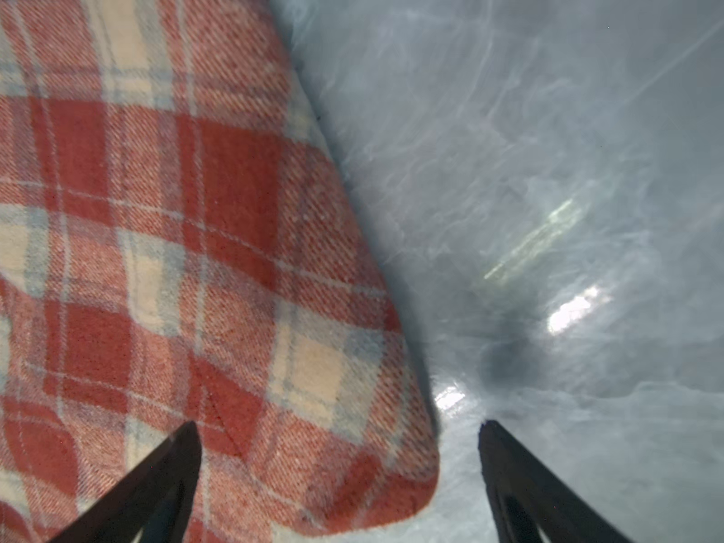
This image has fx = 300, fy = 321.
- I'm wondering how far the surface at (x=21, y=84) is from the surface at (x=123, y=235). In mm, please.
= 76
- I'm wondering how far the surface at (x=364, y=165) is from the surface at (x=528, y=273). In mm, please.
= 64
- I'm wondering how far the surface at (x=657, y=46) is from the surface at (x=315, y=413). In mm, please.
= 147
